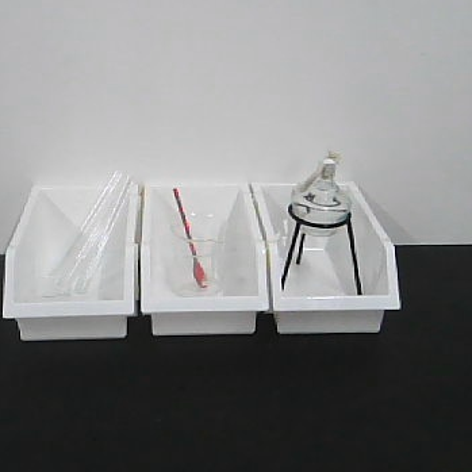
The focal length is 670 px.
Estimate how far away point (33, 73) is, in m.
0.902
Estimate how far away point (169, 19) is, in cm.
88.7
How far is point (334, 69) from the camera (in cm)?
92.0
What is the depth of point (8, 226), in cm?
99.5
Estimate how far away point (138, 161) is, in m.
0.967
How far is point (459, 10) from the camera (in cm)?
90.2
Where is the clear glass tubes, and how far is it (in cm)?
(95, 234), 97.2 cm
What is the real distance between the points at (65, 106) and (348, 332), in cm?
48.3
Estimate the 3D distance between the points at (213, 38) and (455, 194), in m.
0.442
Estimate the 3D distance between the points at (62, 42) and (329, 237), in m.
0.481
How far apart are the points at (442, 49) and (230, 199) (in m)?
0.364
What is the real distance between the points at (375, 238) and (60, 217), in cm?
44.8
